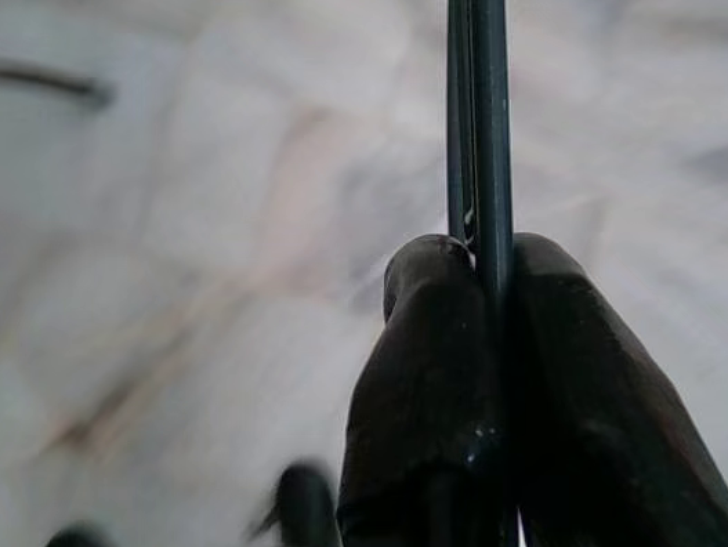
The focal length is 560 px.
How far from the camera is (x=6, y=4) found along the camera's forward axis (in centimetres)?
82.1

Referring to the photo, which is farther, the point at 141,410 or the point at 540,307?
the point at 141,410

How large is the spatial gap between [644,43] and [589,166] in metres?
0.222

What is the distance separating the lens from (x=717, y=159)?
0.798m

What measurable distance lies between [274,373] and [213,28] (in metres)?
0.494

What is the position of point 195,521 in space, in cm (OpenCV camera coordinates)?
(-18.3, 27.1, 62.7)

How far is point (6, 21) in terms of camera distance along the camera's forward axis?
817mm

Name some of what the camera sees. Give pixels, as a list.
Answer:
- thin hanger (480,84)

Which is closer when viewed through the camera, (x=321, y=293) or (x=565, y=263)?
(x=565, y=263)

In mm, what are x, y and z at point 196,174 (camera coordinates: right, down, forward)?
(-217, -130, 748)

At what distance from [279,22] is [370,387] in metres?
0.833

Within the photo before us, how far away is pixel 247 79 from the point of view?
78.4 centimetres

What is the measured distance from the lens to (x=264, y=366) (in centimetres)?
66.6

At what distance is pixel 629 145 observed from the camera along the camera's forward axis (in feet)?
2.593

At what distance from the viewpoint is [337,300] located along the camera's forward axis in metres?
0.688

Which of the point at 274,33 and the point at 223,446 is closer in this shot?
the point at 223,446

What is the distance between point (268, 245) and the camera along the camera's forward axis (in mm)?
705

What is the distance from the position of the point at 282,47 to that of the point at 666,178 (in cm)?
57.8
